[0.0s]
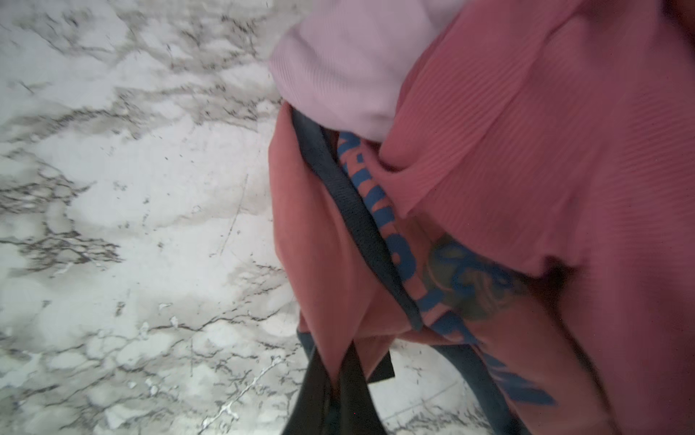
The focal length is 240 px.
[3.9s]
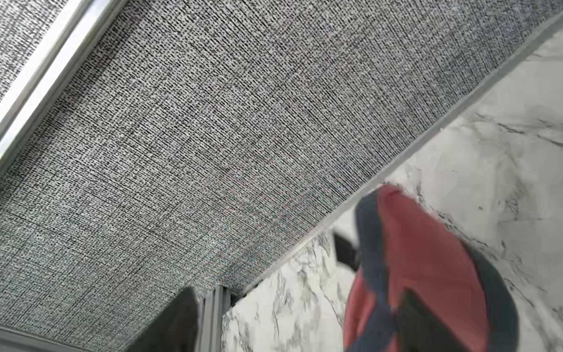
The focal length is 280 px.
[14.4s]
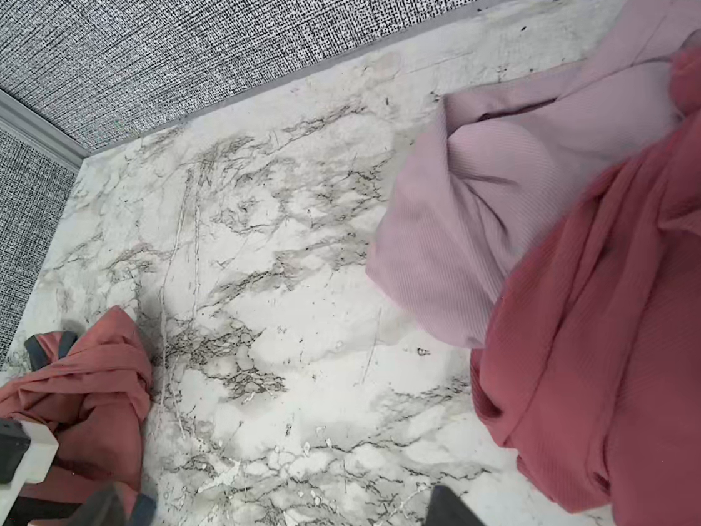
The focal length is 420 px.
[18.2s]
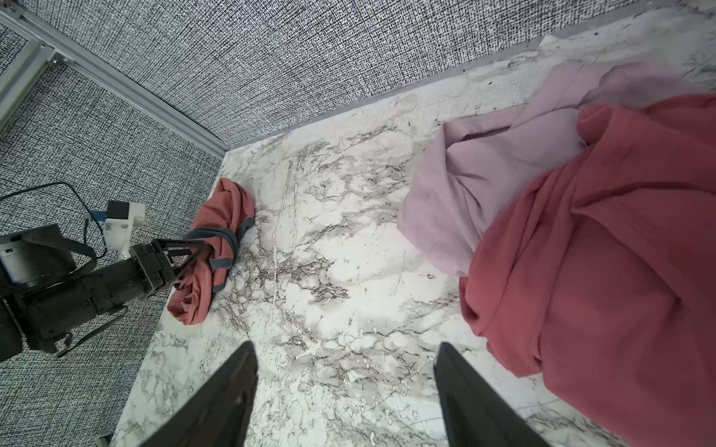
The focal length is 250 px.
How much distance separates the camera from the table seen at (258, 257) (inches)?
19.1 inches from the camera.
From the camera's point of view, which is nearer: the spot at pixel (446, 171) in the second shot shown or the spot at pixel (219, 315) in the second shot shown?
It looks like the spot at pixel (446, 171) in the second shot shown is nearer.
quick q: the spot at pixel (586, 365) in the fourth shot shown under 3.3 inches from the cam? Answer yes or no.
no
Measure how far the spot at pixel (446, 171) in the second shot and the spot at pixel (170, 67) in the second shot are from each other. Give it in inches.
The distance is about 14.1 inches.
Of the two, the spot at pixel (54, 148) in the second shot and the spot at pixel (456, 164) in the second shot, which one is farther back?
It would be the spot at pixel (54, 148) in the second shot.
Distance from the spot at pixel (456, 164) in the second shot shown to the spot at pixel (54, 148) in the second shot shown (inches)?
About 20.1 inches, straight-line.
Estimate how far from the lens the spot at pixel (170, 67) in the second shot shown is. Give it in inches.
13.6 inches.
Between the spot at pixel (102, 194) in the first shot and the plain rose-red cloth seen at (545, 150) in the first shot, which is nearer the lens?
The plain rose-red cloth seen at (545, 150) in the first shot is nearer the lens.
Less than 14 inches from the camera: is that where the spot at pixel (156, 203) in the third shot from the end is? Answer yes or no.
no
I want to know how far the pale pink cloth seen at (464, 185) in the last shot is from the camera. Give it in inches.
Its depth is about 9.7 inches.
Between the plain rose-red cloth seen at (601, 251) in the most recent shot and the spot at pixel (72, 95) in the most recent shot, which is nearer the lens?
The plain rose-red cloth seen at (601, 251) in the most recent shot is nearer the lens.
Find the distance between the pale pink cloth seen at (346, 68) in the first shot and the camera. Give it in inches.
That's 5.0 inches.
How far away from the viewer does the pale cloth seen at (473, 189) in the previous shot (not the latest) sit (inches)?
The depth is 10.5 inches.
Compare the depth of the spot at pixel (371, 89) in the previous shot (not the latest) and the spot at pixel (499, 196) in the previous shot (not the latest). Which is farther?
The spot at pixel (371, 89) in the previous shot (not the latest) is further away.
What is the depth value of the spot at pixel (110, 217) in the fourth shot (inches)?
14.5 inches.
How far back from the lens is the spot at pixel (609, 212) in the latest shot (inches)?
Close to 6.0 inches.
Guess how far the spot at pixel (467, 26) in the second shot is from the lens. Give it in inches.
Close to 13.5 inches.
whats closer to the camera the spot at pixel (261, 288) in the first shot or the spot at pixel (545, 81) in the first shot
It's the spot at pixel (545, 81) in the first shot.
